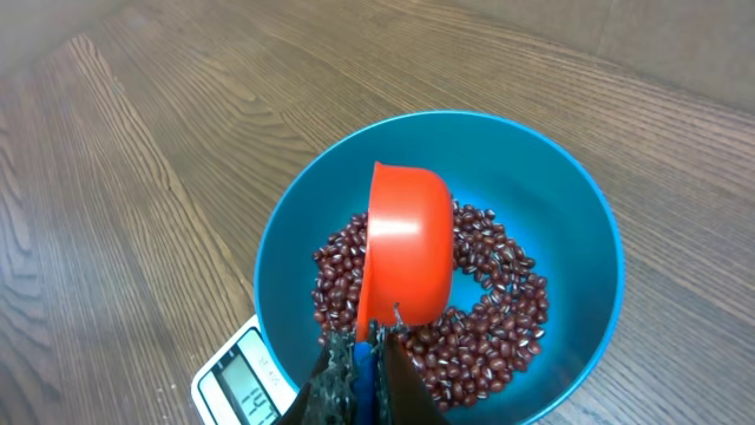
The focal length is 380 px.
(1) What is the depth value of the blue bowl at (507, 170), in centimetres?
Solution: 22.1 centimetres
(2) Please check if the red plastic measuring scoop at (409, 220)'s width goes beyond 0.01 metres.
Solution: Yes
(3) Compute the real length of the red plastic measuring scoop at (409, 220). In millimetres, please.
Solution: 55 millimetres
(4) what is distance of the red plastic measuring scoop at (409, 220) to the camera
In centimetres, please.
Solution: 12.7 centimetres
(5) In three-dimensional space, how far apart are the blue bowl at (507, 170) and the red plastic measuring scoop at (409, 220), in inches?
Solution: 4.6 inches
